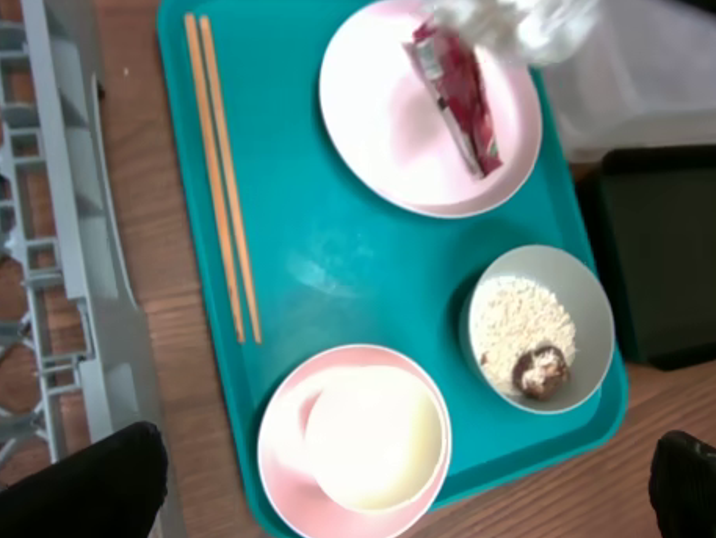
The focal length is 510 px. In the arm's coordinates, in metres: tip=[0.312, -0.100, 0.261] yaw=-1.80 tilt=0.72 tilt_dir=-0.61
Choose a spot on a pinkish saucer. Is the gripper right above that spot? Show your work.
Pinkish saucer: pixel (284, 468)
Going straight down, the gripper lands at: (290, 398)
Error right in the image ≈ -0.001 m
Error up in the image ≈ -0.041 m
Image right, in the arm's axes = (cos(yaw), sin(yaw)) = (cos(-1.80), sin(-1.80)) = (-0.227, -0.974)
Image up, in the arm's axes = (-sin(yaw), cos(yaw)) = (0.974, -0.227)
Move = error right × image right + error up × image up = -0.001 × (-0.227, -0.974) + (-0.041) × (0.974, -0.227) = (-0.040, 0.010) m
Goal = tip + move = (0.312, -0.100) + (-0.040, 0.010) = (0.272, -0.090) m
Length of the move = √((-0.040)² + 0.010²) = 0.041 m
Lined up (within 0.02 m)? 0.041 ≥ 0.02, so no
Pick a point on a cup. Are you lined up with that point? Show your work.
Cup: pixel (370, 439)
Going straight down, the gripper lands at: (290, 398)
Error right in the image ≈ 0.055 m
Error up in the image ≈ -0.026 m
Image right, in the arm's axes = (cos(yaw), sin(yaw)) = (cos(-1.80), sin(-1.80)) = (-0.227, -0.974)
Image up, in the arm's axes = (-sin(yaw), cos(yaw)) = (0.974, -0.227)
Move = error right × image right + error up × image up = 0.055 × (-0.227, -0.974) + (-0.026) × (0.974, -0.227) = (-0.038, -0.048) m
Goal = tip + move = (0.312, -0.100) + (-0.038, -0.048) = (0.274, -0.148) m
Length of the move = √((-0.038)² + (-0.048)²) = 0.061 m
Lined up (within 0.02 m)? 0.061 ≥ 0.02, so no
